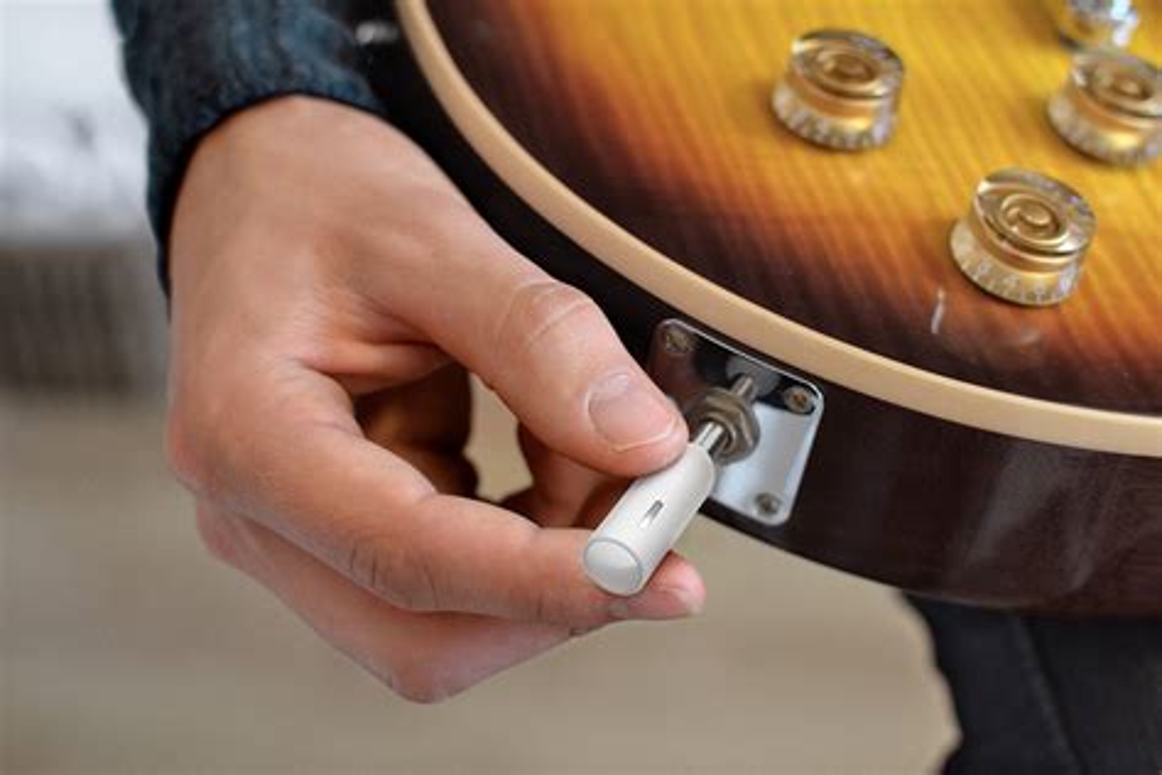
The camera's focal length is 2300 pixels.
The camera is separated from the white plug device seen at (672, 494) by 38.0 cm.
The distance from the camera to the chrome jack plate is 41.7 cm.
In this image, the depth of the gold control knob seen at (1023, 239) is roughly 41.4 cm.
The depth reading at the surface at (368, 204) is 43.5 cm.
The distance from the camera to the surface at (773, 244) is 42.5 cm.
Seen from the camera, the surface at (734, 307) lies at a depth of 41.0 cm.
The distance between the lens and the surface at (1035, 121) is 45.8 cm.
